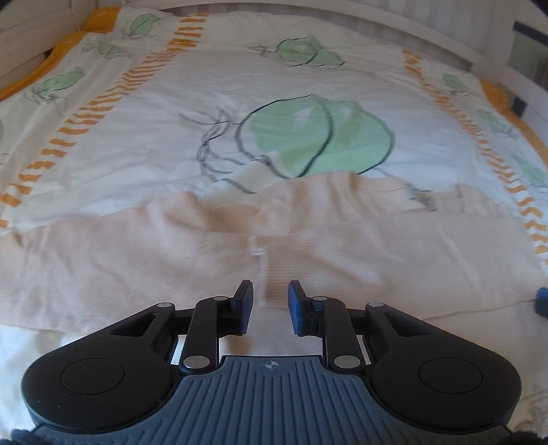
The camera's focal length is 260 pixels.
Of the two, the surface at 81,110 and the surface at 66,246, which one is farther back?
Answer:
the surface at 81,110
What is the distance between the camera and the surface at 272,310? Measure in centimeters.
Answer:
17.3 cm
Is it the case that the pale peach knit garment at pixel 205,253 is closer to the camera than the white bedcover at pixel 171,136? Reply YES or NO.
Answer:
YES
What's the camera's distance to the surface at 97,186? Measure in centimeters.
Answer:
24.6 cm
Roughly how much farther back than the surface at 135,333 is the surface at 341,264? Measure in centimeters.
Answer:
11.9 cm
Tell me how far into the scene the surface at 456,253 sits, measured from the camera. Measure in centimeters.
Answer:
20.3 cm
